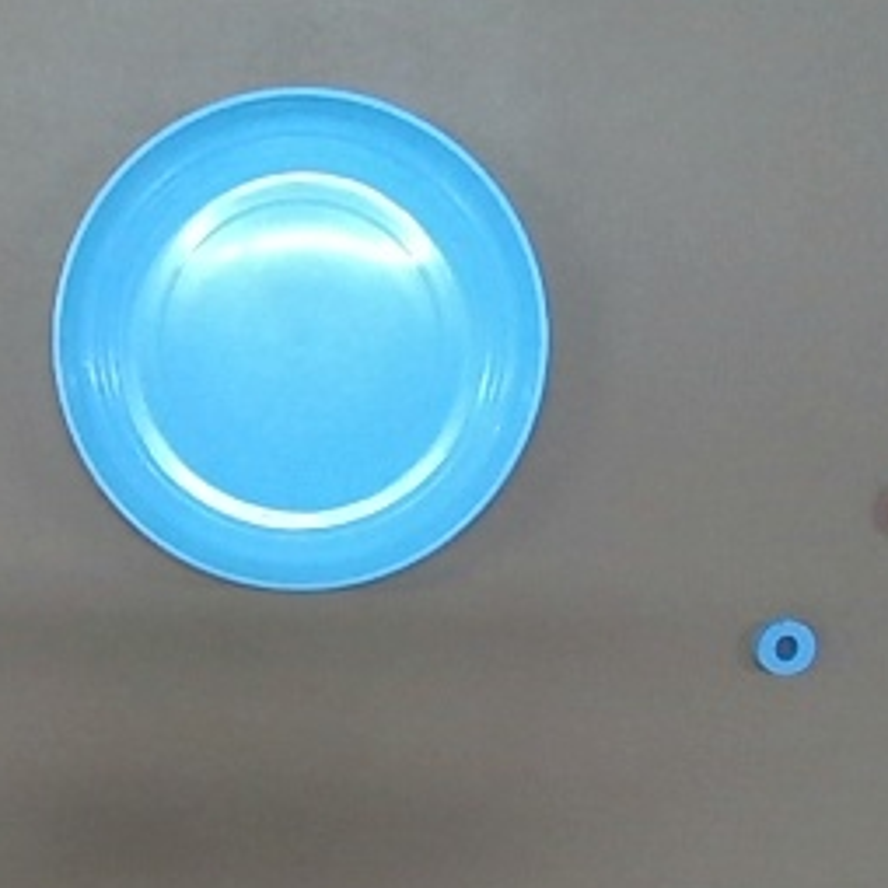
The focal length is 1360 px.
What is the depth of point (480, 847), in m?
0.612
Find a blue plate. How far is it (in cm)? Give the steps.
Position in the image: (305, 316)
Edges: (125, 164), (474, 512)
Size in pixels = √((474 - 125)² + (512 - 164)²) = 493 px
Physical size ≈ 19.7 cm
Distance from the camera = focal length × physical size / size in pixels = 1360 × 19.7 / 493 = 54.3 cm
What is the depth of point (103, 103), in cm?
54.4
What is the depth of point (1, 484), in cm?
57.7
